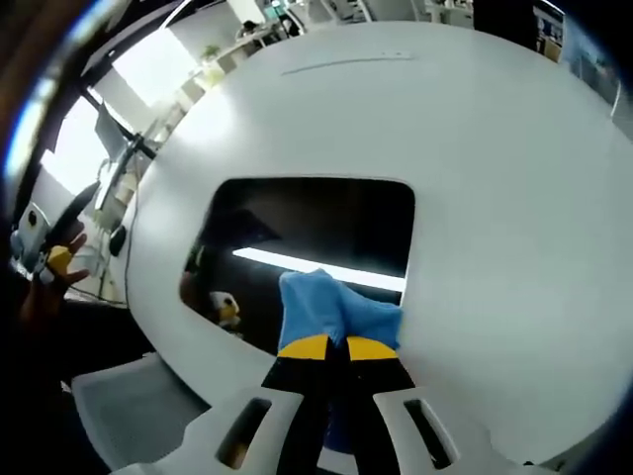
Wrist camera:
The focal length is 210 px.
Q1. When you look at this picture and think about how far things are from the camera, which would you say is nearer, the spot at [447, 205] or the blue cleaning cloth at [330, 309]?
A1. The blue cleaning cloth at [330, 309].

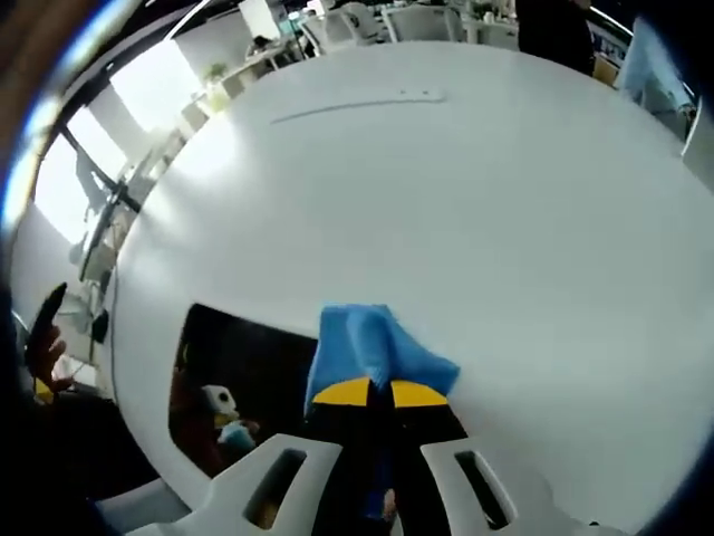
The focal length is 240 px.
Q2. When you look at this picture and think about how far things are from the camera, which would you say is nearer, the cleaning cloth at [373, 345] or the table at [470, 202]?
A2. The cleaning cloth.

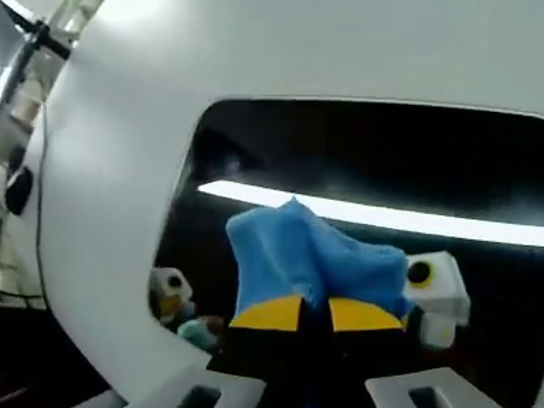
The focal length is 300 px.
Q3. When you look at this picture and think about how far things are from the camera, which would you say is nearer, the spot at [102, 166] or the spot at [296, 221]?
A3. The spot at [296, 221].

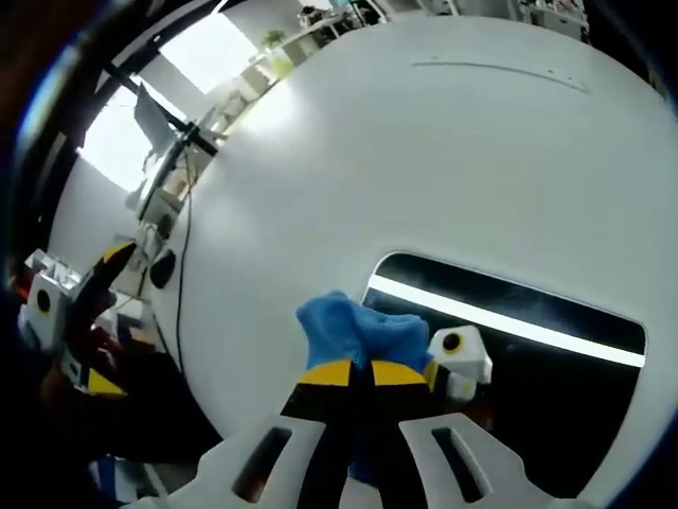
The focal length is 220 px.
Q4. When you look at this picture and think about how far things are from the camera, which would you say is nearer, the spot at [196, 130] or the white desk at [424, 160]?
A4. The white desk at [424, 160].

